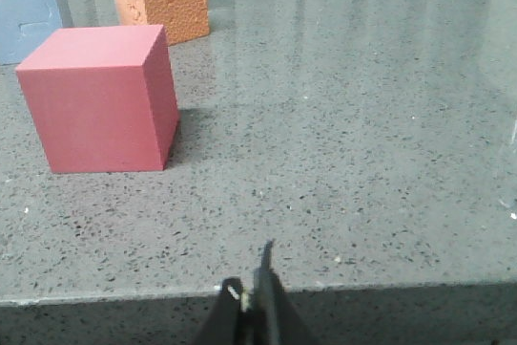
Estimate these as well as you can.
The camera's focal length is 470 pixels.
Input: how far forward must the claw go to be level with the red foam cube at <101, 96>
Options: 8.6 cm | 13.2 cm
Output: 13.2 cm
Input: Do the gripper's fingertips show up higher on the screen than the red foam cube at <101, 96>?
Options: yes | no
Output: no
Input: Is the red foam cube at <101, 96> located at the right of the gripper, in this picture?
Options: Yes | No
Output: No
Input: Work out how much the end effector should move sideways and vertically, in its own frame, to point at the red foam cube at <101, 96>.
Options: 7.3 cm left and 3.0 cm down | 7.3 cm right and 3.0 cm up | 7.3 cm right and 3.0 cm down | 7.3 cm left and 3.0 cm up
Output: 7.3 cm left and 3.0 cm up
